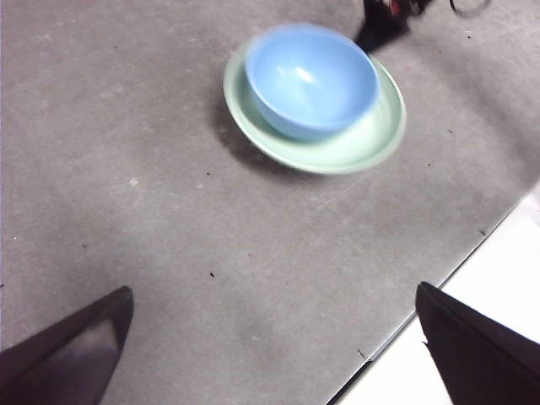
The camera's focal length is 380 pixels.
In a left-to-right scan of the image, is the plate at pixel (371, 139) met after or before the midpoint?
a: after
b: before
a

To move the plate at pixel (371, 139) toward the middle of the image, do I slide it left or right?
a: left
b: right
a

